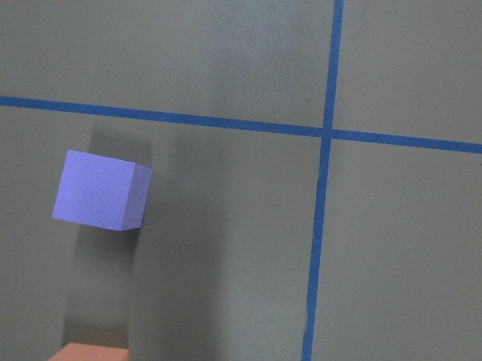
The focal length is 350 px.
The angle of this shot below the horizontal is 86°.
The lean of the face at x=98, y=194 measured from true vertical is 90°.
